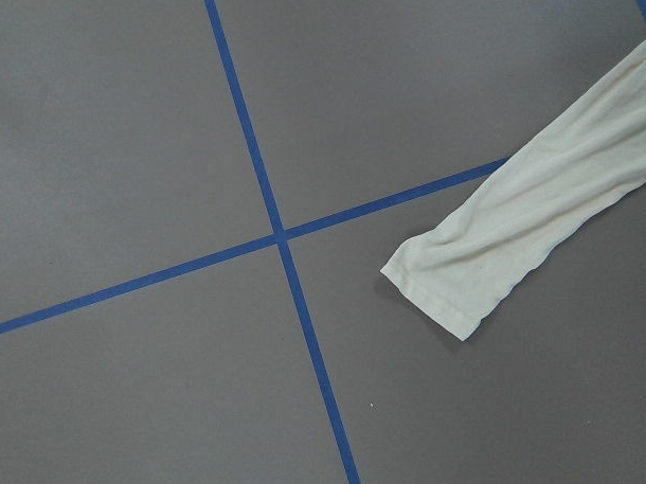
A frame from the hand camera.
How far into the scene is point (185, 139), counting from the camera, in centimeters? Number only.
49.5
What's the z-distance of point (0, 432) from the camera, in centimeters? Number only.
47.1
What's the depth to point (150, 175), in centimeters? Number only.
49.4
Along the viewing direction, how far away is point (568, 323), in centimeters? Number only.
43.7
Point (412, 204) — depth, in centimeters? Number only.
46.5
From where this photo was taken, how far away is point (27, 67), in centimeters? Number only.
52.3
How far off is point (220, 196) from whoever took this picture, in centimeters? Number only.
48.4
